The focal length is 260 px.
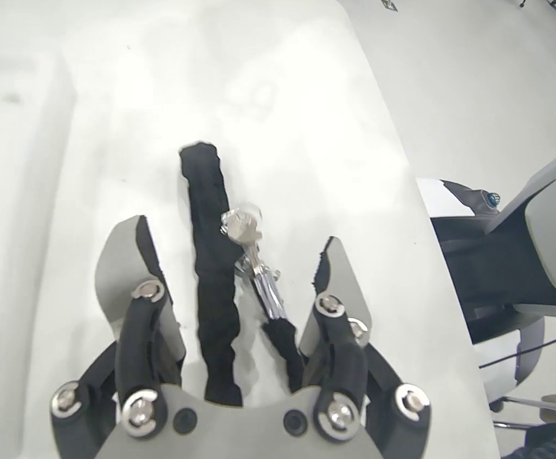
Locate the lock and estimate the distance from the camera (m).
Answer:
(210, 273), 0.197 m

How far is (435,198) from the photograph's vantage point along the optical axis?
75.5 cm

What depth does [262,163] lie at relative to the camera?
0.271 metres

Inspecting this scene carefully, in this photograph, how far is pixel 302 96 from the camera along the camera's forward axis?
1.096 feet

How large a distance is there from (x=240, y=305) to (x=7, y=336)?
153 millimetres

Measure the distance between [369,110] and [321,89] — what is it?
0.241ft

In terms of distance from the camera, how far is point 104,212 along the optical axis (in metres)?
0.195

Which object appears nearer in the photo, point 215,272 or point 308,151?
point 215,272

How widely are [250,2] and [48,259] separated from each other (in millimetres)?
439

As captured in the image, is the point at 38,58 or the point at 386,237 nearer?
the point at 38,58

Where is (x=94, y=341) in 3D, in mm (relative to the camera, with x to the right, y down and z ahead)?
(-127, 78, 159)

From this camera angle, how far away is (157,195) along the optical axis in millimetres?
217

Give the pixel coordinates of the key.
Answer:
[241,225]

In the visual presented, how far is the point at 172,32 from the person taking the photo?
11.91 inches

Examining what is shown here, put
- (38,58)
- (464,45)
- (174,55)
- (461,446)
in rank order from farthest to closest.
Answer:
(464,45) > (174,55) > (461,446) > (38,58)

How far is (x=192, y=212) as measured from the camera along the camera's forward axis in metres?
0.218

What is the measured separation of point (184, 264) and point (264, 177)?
0.392ft

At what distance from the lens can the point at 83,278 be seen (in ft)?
0.562

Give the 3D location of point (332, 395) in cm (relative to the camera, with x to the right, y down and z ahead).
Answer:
(1.3, 4.0, 6.2)
